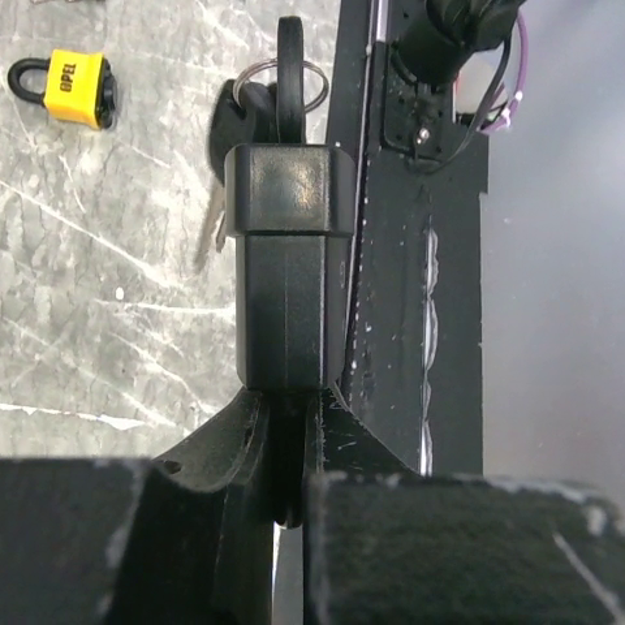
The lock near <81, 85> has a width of 4.6cm.
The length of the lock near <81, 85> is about 7.2cm.
